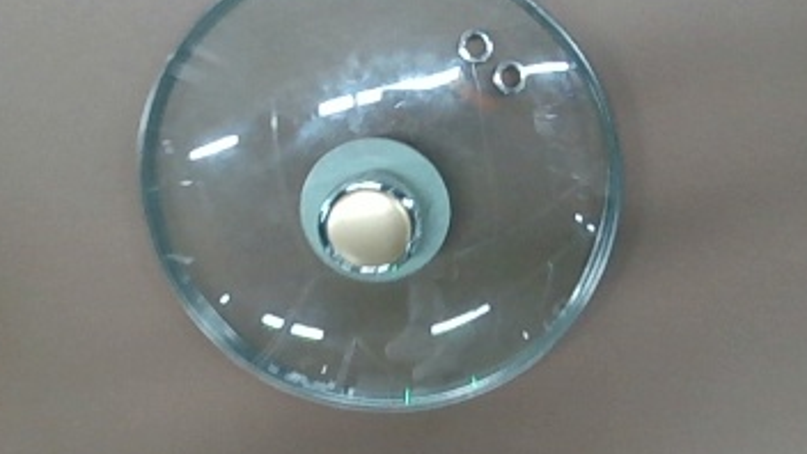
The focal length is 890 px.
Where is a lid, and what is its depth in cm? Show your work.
Pixel: (381, 166)
Edge pixels: (212, 9), (549, 346)
Span in the image = √((549 − 212)² + (346 − 9)²) = 477 px
Real span ≈ 23.8 cm
Depth = focal length × real span ÷ span in the image = 890 × 23.8 ÷ 477 = 44.4 cm
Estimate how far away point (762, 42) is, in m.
0.42
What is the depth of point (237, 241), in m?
0.46
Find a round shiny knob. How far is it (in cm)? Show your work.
Pixel: (365, 223)
Edge pixels: (324, 227), (413, 227)
Span in the image = 413 − 324 = 89 px
Real span ≈ 3.9 cm
Depth = focal length × real span ÷ span in the image = 890 × 3.9 ÷ 89 = 39.0 cm
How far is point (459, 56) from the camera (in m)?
0.42
